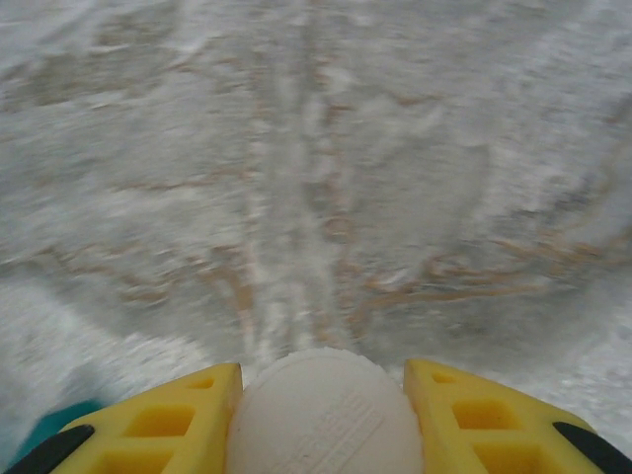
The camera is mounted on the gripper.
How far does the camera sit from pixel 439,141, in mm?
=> The camera is 138 millimetres from pixel 439,141.
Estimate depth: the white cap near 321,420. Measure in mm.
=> Around 80 millimetres.
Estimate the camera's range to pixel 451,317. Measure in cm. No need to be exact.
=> The camera is 13 centimetres from pixel 451,317.
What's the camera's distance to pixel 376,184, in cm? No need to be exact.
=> Approximately 14 centimetres.
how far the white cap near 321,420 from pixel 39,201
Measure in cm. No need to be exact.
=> I'd say 20 centimetres.
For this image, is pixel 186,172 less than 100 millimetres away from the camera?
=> No
